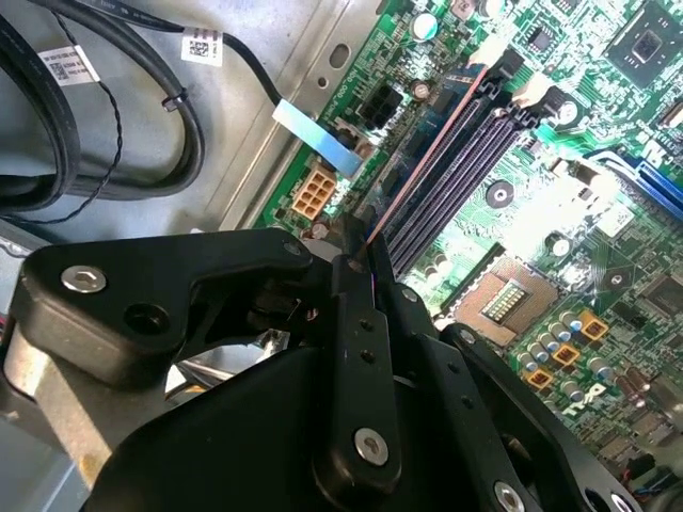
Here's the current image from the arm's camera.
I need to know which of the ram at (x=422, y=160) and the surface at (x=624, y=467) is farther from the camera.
the surface at (x=624, y=467)
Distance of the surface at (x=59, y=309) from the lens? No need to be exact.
6 cm
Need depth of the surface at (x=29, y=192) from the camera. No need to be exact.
16 cm
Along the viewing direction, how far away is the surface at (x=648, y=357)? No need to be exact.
22 cm
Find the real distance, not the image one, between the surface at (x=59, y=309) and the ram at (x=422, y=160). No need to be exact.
13 cm
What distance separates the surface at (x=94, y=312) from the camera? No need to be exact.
6 cm
